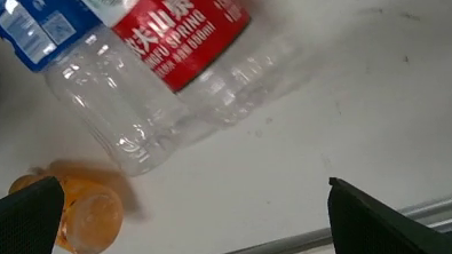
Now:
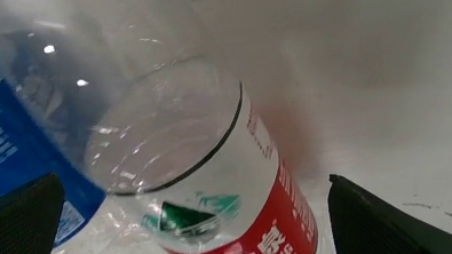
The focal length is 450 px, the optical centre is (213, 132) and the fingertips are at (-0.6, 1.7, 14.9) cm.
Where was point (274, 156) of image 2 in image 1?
out of view
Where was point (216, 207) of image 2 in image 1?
out of view
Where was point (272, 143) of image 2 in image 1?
out of view
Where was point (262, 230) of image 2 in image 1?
out of view
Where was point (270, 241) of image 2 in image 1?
[176, 3]
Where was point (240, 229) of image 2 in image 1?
out of view
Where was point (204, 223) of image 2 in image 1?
out of view
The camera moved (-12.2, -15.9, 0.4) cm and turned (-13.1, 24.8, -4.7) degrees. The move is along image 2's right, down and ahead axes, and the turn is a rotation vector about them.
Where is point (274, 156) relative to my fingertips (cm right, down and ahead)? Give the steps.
Same point in image 1: out of view, so can't triangulate
Depth ≈ 16.5 cm
Right of the camera = (x − centre x) × depth ÷ focal length = (274 − 213) × 16.5 ÷ 450 = 2.2 cm
Down from the camera = (y − centre y) × depth ÷ focal length = (156 − 132) × 16.5 ÷ 450 = 0.9 cm
Offset = (right, down, depth) − fingertips = (2.2, 0.9, 16.5) − (-0.6, 1.7, 14.9) = (2.8, -0.8, 1.6) cm
Is that point where the fingertips would close? no
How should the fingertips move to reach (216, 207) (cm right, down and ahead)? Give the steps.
Same point in image 1: out of view, so can't triangulate
Depth ≈ 15.2 cm
Right of the camera = (x − centre x) × depth ÷ focal length = (216 − 213) × 15.2 ÷ 450 = 0.1 cm
Down from the camera = (y − centre y) × depth ÷ focal length = (207 − 132) × 15.2 ÷ 450 = 2.5 cm
Offset = (right, down, depth) − fingertips = (0.1, 2.5, 15.2) − (-0.6, 1.7, 14.9) = (0.7, 0.8, 0.3) cm
Is that point where the fingertips would close? yes
